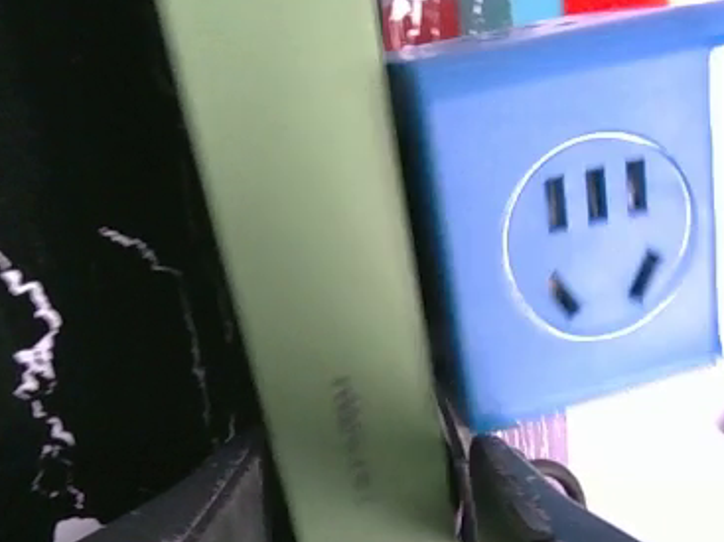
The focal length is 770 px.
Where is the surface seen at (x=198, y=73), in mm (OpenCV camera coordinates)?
(-24, -28, 115)

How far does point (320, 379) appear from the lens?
0.420ft

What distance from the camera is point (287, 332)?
0.125m

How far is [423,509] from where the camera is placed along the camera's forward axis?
13.7 centimetres

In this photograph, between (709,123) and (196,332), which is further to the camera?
(196,332)

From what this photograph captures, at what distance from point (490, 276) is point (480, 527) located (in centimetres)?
4.5

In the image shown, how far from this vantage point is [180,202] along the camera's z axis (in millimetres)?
145

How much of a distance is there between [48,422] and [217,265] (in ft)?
0.176

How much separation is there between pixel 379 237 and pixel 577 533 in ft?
0.181

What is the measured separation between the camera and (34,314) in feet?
0.358

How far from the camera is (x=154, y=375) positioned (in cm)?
13.4

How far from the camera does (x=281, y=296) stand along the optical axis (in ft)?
0.406

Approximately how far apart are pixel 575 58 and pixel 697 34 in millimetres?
20

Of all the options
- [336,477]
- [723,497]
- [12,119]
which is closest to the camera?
[12,119]

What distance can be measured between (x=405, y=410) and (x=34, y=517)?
0.060 m

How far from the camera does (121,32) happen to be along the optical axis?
0.133m

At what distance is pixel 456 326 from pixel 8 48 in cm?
7.6

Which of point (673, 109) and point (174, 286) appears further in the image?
point (174, 286)

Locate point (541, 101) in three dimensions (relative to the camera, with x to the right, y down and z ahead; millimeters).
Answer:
(26, -25, 115)

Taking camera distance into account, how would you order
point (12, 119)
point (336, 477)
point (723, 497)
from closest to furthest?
1. point (12, 119)
2. point (336, 477)
3. point (723, 497)

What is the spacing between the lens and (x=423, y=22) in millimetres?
300

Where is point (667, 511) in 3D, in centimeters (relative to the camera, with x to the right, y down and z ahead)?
(28.0, 22.0, 67.4)
